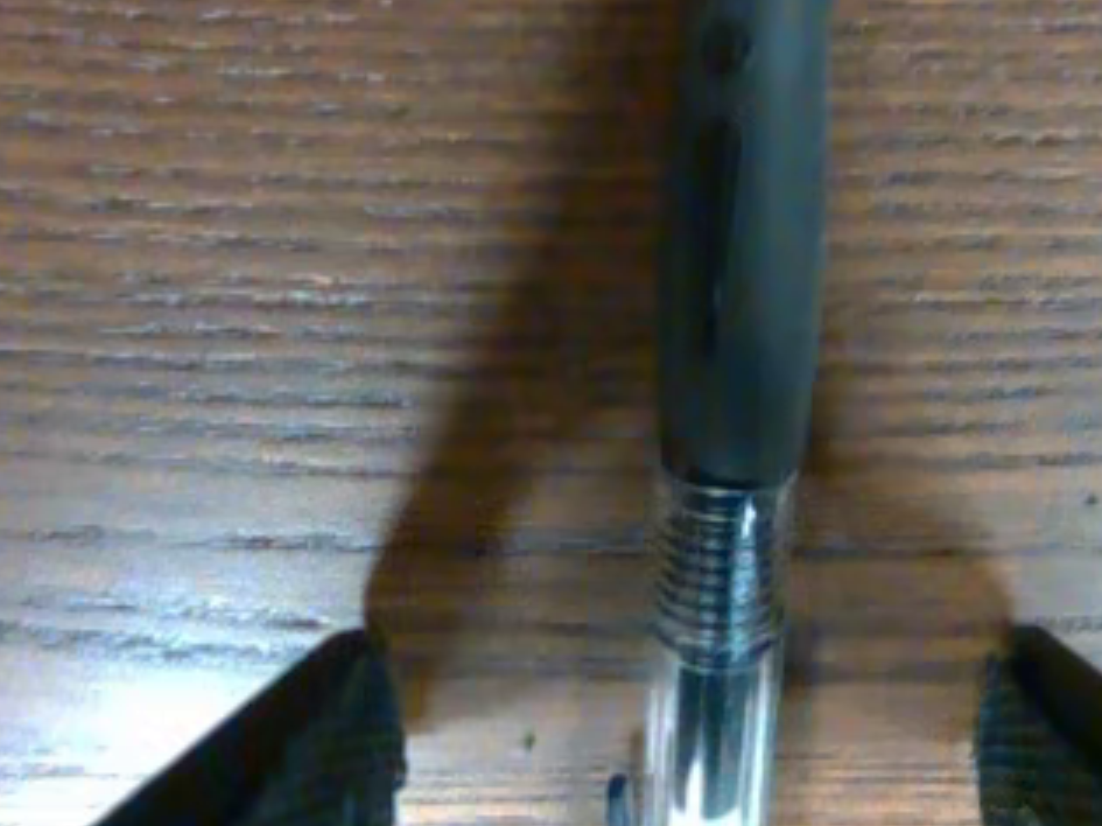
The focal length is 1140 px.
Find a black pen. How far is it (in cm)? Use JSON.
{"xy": [743, 243], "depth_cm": 7.8}
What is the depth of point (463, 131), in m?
0.09
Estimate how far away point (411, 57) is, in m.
0.09
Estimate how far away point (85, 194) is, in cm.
8.9
